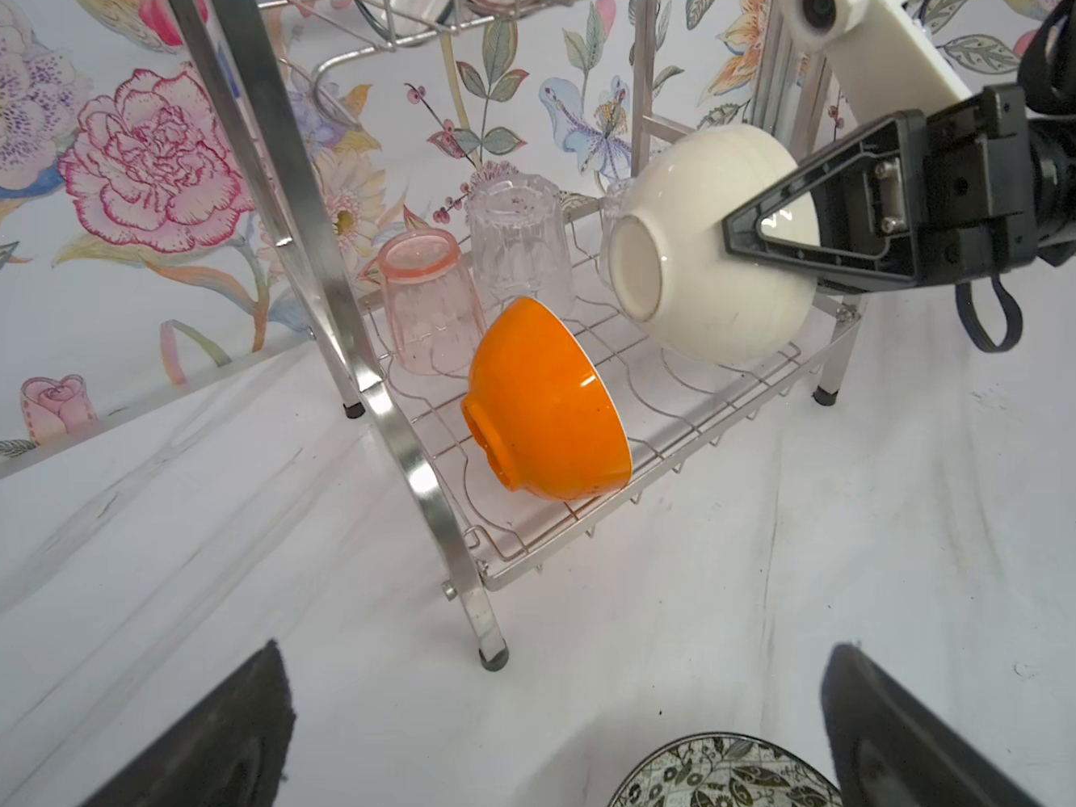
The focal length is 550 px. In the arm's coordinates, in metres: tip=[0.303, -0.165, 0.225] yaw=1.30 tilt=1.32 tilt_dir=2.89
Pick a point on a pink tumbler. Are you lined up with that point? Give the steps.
Pink tumbler: pixel (428, 300)
Going straight down, the gripper lands: below the image
Error right in the image ≈ -0.085 m
Error up in the image ≈ 0.262 m
Image right, in the arm's axes = (cos(yaw), sin(yaw)) = (cos(1.30), sin(1.30)) = (0.267, 0.964)
Image up, in the arm's axes = (-sin(yaw), cos(yaw)) = (-0.964, 0.267)
Move = error right * image right + error up * image up = -0.085 * (0.267, 0.964) + 0.262 * (-0.964, 0.267) = (-0.275, -0.012) m
Target = tip + move = (0.303, -0.165) + (-0.275, -0.012) = (0.028, -0.177) m
Length of the move = sqrt((-0.275)^2 + (-0.012)^2) = 0.275 m
Lined up (within 0.02 m)? 0.275 >= 0.02, so no
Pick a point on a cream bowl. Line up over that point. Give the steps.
Cream bowl: pixel (704, 250)
Going straight down, the gripper lands: below the image
Error right in the image ≈ 0.068 m
Error up in the image ≈ 0.175 m
Image right, in the arm's axes = (cos(yaw), sin(yaw)) = (cos(1.30), sin(1.30)) = (0.267, 0.964)
Image up, in the arm's axes = (-sin(yaw), cos(yaw)) = (-0.964, 0.267)
Move = error right * image right + error up * image up = 0.068 * (0.267, 0.964) + 0.175 * (-0.964, 0.267) = (-0.151, 0.112) m
Target = tip + move = (0.303, -0.165) + (-0.151, 0.112) = (0.152, -0.053) m
Length of the move = sqrt((-0.151)^2 + 0.112^2) = 0.188 m
Lined up before the move (within 0.02 m)? 0.188 >= 0.02, so no
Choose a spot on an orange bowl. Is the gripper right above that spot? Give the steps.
Orange bowl: pixel (545, 401)
Going straight down, the gripper lands: below the image
Error right in the image ≈ -0.007 m
Error up in the image ≈ 0.148 m
Image right, in the arm's axes = (cos(yaw), sin(yaw)) = (cos(1.30), sin(1.30)) = (0.267, 0.964)
Image up, in the arm's axes = (-sin(yaw), cos(yaw)) = (-0.964, 0.267)
Move = error right * image right + error up * image up = -0.007 * (0.267, 0.964) + 0.148 * (-0.964, 0.267) = (-0.145, 0.033) m
Target = tip + move = (0.303, -0.165) + (-0.145, 0.033) = (0.158, -0.132) m
Length of the move = sqrt((-0.145)^2 + 0.033^2) = 0.149 m
Lined up (within 0.02 m)? 0.149 >= 0.02, so no
